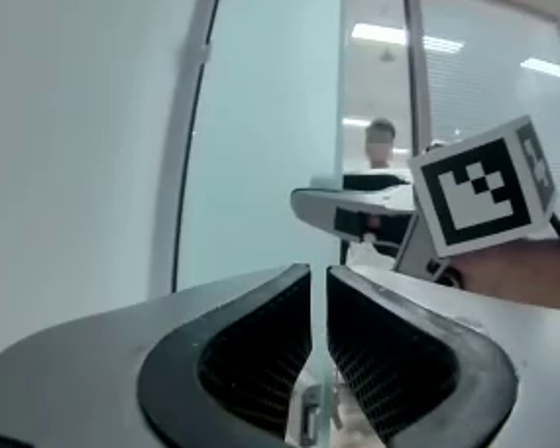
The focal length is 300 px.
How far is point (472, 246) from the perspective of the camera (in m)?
0.156

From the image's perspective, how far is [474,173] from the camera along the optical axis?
0.143m

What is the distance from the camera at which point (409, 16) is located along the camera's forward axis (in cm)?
114.1

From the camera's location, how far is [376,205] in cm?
20.5

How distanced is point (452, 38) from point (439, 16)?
0.141 meters

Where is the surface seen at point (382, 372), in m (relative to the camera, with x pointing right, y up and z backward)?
(0.029, -0.046, -0.089)

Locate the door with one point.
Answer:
[270,73]

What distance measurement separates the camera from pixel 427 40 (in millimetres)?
1164

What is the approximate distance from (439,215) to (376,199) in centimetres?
5.6

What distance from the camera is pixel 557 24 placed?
1.170 meters

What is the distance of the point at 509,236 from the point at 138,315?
0.572ft

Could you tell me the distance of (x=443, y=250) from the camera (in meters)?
0.167

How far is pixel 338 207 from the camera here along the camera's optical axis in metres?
0.225

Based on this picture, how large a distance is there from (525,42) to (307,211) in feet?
6.522

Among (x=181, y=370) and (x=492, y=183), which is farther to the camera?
(x=492, y=183)

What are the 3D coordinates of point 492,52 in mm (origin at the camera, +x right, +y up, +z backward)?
(1175, 867, -1185)

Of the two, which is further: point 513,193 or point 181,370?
point 513,193
